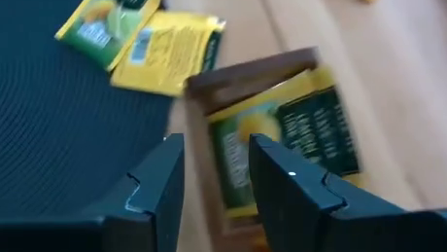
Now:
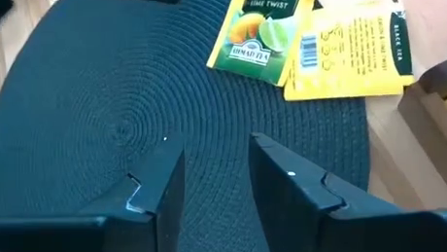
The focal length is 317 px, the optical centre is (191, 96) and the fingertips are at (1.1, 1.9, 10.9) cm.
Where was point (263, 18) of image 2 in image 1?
[115, 5]
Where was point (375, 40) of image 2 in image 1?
[193, 50]
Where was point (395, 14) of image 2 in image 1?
[216, 32]
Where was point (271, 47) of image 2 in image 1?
[113, 33]
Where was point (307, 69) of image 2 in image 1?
[134, 61]
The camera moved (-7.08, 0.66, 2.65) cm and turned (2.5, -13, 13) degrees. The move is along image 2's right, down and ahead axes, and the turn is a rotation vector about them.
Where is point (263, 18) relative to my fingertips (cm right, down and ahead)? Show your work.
Same point in image 1: (115, 5)
Lens distortion: small
Without the rotation = (115, 5) rotated by (-2.5, 13, -13) degrees = (172, 33)
Shift in x = 172 - 263 = -91 px
Pixels from centre = 172 - 191 = -19 px
Depth = (focal length · move right - pixels from centre · move ahead) / shift = (317 · (-7.08) - (-19) · 2.65) / (-91) = (-2244.36 - (-50.35)) / (-91) = -2194.01 / (-91) = 24.1 cm
Right of the camera = (x - centre x) · depth / focal length = (263 - 191) · 24.1 / 317 = 5.5 cm
Down from the camera = (y - centre y) · depth / focal length = (18 - 96) · 24.1 / 317 = -5.9 cm
From the fingertips = (right, down, depth) - fingertips = (5.5, -5.9, 24.1) - (1.1, 1.9, 10.9) = (4.4, -7.8, 13.2) cm
Between the fingers? no
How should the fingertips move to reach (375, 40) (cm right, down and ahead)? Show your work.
Same point in image 1: (193, 50)
Lens distortion: small
Without the rotation = (193, 50) rotated by (-2.5, 13, -13) degrees = (256, 56)
Shift in x = 256 - 375 = -119 px
Pixels from centre = 256 - 191 = 65 px
Depth = (focal length · move right - pixels from centre · move ahead) / shift = (317 · (-7.08) - 65 · 2.65) / (-119) = (-2244.36 - 172.25) / (-119) = -2416.61 / (-119) = 20.3 cm
Right of the camera = (x - centre x) · depth / focal length = (375 - 191) · 20.3 / 317 = 11.8 cm
Down from the camera = (y - centre y) · depth / focal length = (40 - 96) · 20.3 / 317 = -3.6 cm
From the fingertips = (right, down, depth) - fingertips = (11.8, -3.6, 20.3) - (1.1, 1.9, 10.9) = (10.7, -5.5, 9.4) cm
Between the fingers? no
